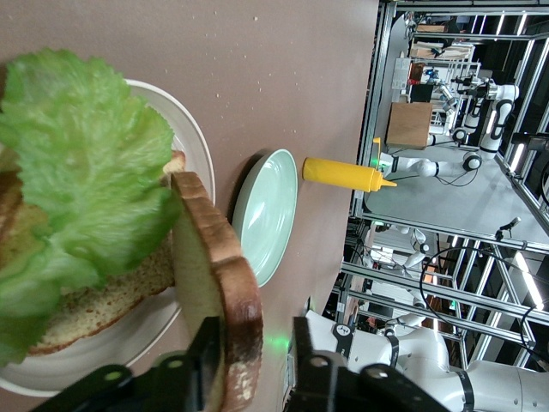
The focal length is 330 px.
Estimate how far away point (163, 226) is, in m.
0.222
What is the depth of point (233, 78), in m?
0.360
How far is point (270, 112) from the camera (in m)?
0.470
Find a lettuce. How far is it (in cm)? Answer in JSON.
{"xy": [81, 189], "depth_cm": 17.4}
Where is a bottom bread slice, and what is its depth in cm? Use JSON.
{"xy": [85, 299], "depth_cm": 20.8}
